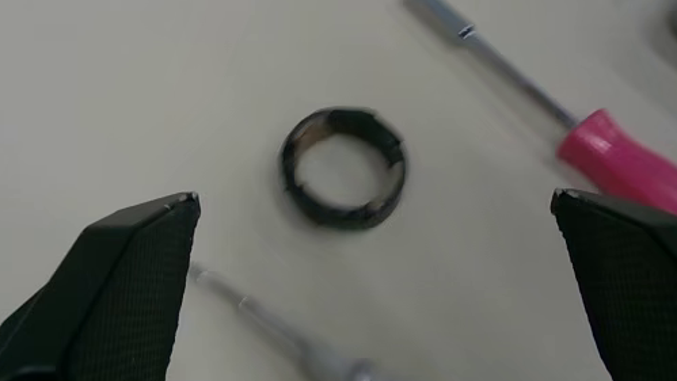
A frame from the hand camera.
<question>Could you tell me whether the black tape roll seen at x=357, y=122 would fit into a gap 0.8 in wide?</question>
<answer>no</answer>
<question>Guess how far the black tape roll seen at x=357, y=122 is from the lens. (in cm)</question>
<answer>19.9 cm</answer>
